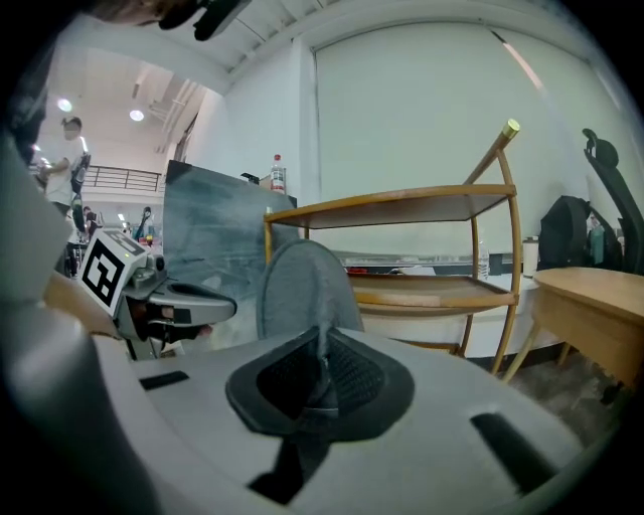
how far the point at 300,310 from the point at 277,289
In cm, please. Just the number. 2.8
Measure how far the point at 407,131 and the point at 406,248 are from each other. In cm, please. Just the number. 64.2
Range to the point at 407,125, in cm? Just the number. 62.6
Next: depth of the point at 406,248 minus depth of the point at 275,195. In cm, please. Just the number. 12.5
Distance of the point at 428,250 from the lens, in cm? Just the number. 64.0
